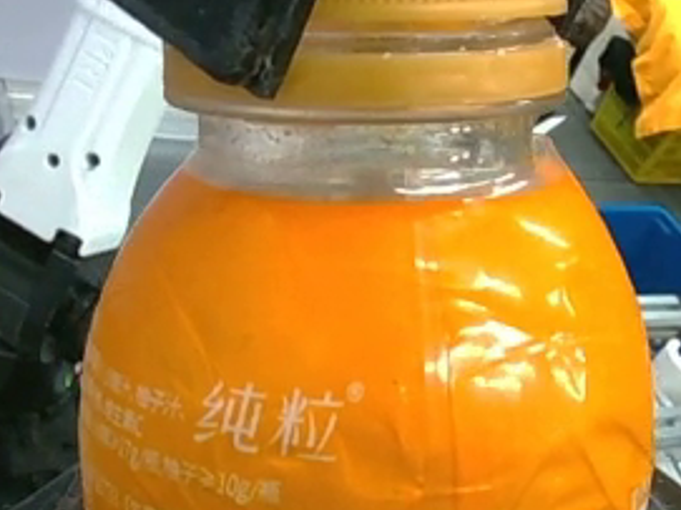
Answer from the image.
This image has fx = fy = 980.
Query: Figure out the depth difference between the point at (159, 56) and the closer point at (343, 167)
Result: ~0.380 m
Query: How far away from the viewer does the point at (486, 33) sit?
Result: ~0.087 m
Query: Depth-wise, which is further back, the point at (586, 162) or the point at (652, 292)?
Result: The point at (586, 162)
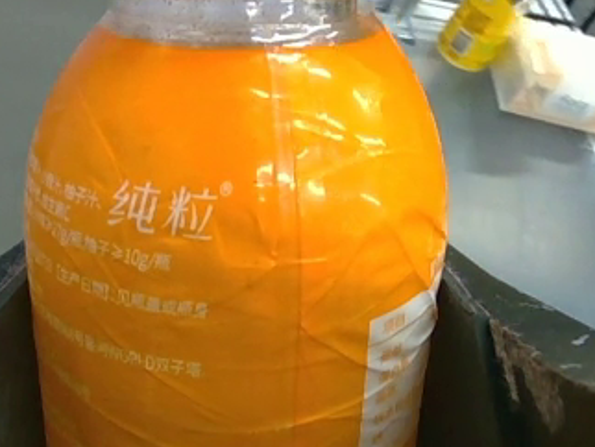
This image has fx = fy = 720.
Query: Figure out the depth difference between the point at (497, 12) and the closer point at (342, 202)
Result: ~0.710 m
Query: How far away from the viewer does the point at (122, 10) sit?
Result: ~0.089 m
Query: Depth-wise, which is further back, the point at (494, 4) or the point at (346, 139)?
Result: The point at (494, 4)
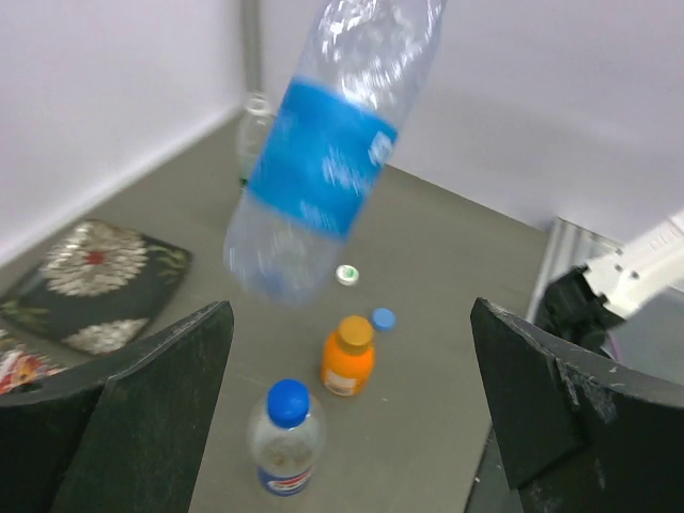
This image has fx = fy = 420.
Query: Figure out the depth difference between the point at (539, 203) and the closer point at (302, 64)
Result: ~0.612 m
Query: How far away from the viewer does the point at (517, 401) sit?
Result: ~0.108 m
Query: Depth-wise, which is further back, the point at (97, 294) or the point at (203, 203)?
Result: The point at (203, 203)
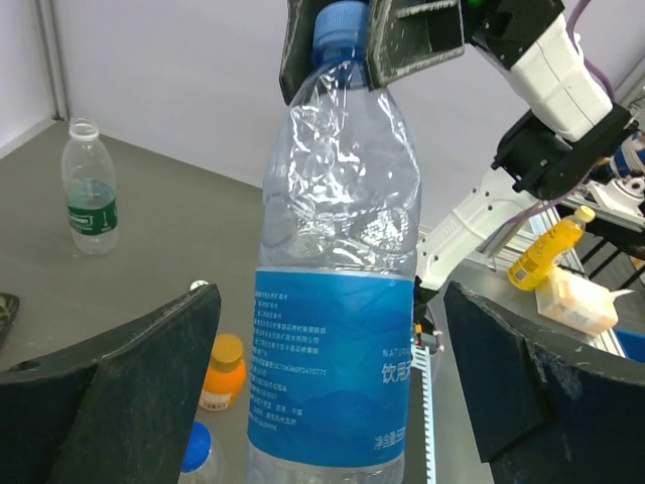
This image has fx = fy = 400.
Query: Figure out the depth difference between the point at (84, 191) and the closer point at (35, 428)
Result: ~0.476 m
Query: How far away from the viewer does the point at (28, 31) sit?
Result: ~0.719 m
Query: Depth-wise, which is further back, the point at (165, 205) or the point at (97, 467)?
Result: The point at (165, 205)
